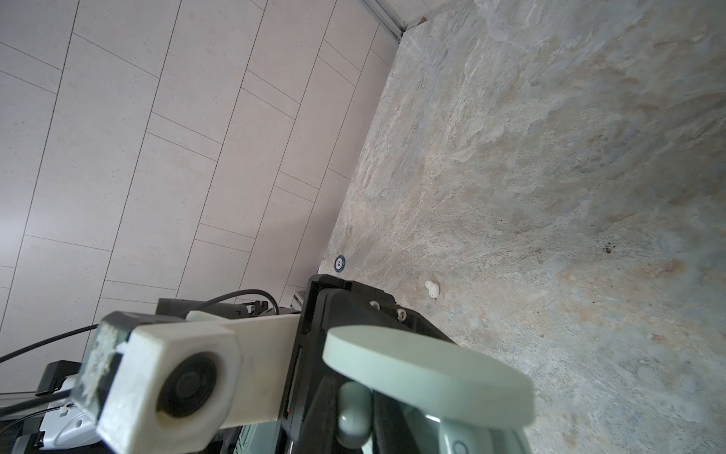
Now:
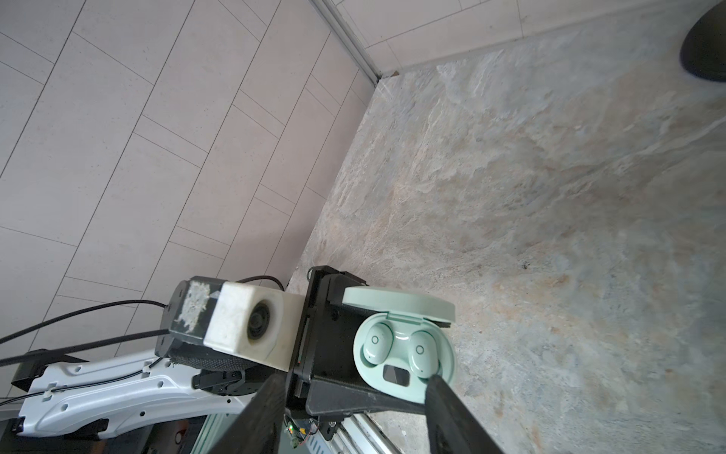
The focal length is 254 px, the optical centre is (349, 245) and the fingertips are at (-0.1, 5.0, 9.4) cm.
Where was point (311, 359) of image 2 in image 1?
[300, 414]
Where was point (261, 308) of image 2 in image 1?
[198, 364]
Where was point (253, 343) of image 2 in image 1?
[178, 426]
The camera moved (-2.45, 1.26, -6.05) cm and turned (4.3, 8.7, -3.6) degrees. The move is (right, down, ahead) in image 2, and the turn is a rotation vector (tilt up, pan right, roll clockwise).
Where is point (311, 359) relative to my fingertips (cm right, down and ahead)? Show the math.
Same point in image 1: (300, 414)
Lens distortion: small
Corrected for the turn = (300, 414) rotated by (-4.3, -8.7, 3.6) degrees = (242, 447)
Shift in y = 447 − 359 = 88 px
Pixels from centre = 447 − 245 = 202 px
Depth = (focal length × move down − pixels from centre × move ahead) / shift = (254 × 1.26 − 202 × (-6.05)) / 88 = (320.04 − (-1222.1)) / 88 = 1542.14 / 88 = 17.5 cm
Right of the camera ≈ -2.6 cm
Down from the camera ≈ 7.3 cm
Offset = (right, down, depth) − fingertips = (-2.6, 7.3, 17.5) − (-0.1, 5.0, 9.4) = (-2.5, 2.3, 8.1) cm
Between the fingers? no
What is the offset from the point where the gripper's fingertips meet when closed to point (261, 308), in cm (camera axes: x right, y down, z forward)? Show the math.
Same point in image 1: (198, 364)
Lens distortion: small
Corrected for the turn = (198, 364) rotated by (-4.3, -8.7, 3.6) degrees = (123, 391)
Shift in x = 123 − 261 = -138 px
Pixels from centre = 123 − 349 = -226 px
Depth = (focal length × move right − pixels from centre × move ahead) / shift = (254 × (-2.45) − (-226) × (-6.05)) / (-138) = (-622.3 − 1367.3) / (-138) = -1989.6 / (-138) = 14.4 cm
Right of the camera ≈ -5.0 cm
Down from the camera ≈ 3.3 cm
Offset = (right, down, depth) − fingertips = (-5.0, 3.3, 14.4) − (-0.1, 5.0, 9.4) = (-4.9, -1.7, 5.0) cm
Between the fingers? no
